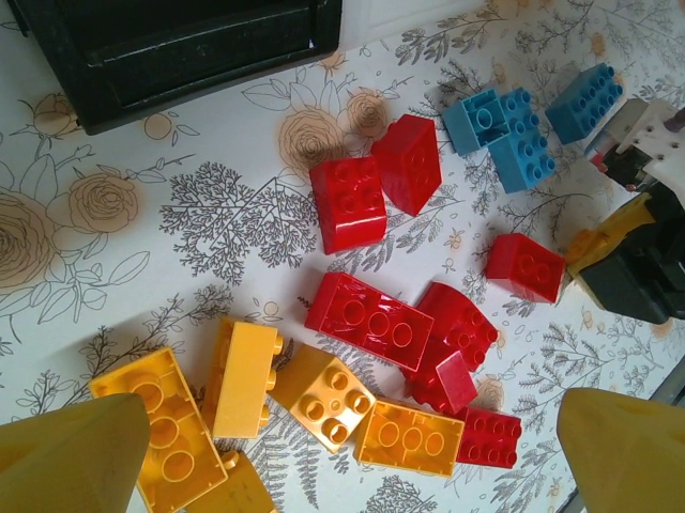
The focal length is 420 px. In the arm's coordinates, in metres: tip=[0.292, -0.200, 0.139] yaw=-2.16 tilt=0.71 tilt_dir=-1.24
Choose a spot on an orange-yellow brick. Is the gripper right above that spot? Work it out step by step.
Orange-yellow brick: at (241, 376)
Where the gripper would land: (251, 358)
Error right in the image: about -0.004 m
Error up in the image: about -0.008 m
Image right, in the arm's axes = (cos(yaw), sin(yaw)) = (cos(-2.16), sin(-2.16)) = (-0.556, -0.831)
Image up, in the arm's axes = (-sin(yaw), cos(yaw)) = (0.831, -0.556)
Move = error right * image right + error up * image up = -0.004 * (-0.556, -0.831) + (-0.008) * (0.831, -0.556) = (-0.004, 0.008) m
Target = tip + move = (0.292, -0.200) + (-0.004, 0.008) = (0.288, -0.192) m
Distance to move = sqrt((-0.004)^2 + 0.008^2) = 0.009 m
Lined up (within 0.02 m)? 0.009 < 0.02, so yes
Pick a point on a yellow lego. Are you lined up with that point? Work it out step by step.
Yellow lego: at (317, 389)
Where the gripper would land: (251, 358)
Error right in the image: about 0.027 m
Error up in the image: about -0.015 m
Image right, in the arm's axes = (cos(yaw), sin(yaw)) = (cos(-2.16), sin(-2.16)) = (-0.556, -0.831)
Image up, in the arm's axes = (-sin(yaw), cos(yaw)) = (0.831, -0.556)
Move = error right * image right + error up * image up = 0.027 * (-0.556, -0.831) + (-0.015) * (0.831, -0.556) = (-0.027, -0.014) m
Target = tip + move = (0.292, -0.200) + (-0.027, -0.014) = (0.265, -0.214) m
Distance to move = sqrt((-0.027)^2 + (-0.014)^2) = 0.030 m
Lined up (within 0.02 m)? 0.030 >= 0.02, so no
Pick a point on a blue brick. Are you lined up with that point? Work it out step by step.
Blue brick: at (579, 109)
Where the gripper would land: (251, 358)
Error right in the image: about 0.238 m
Error up in the image: about 0.158 m
Image right, in the arm's axes = (cos(yaw), sin(yaw)) = (cos(-2.16), sin(-2.16)) = (-0.556, -0.831)
Image up, in the arm's axes = (-sin(yaw), cos(yaw)) = (0.831, -0.556)
Move = error right * image right + error up * image up = 0.238 * (-0.556, -0.831) + 0.158 * (0.831, -0.556) = (-0.001, -0.286) m
Target = tip + move = (0.292, -0.200) + (-0.001, -0.286) = (0.291, -0.486) m
Distance to move = sqrt((-0.001)^2 + (-0.286)^2) = 0.286 m
Lined up (within 0.02 m)? 0.286 >= 0.02, so no
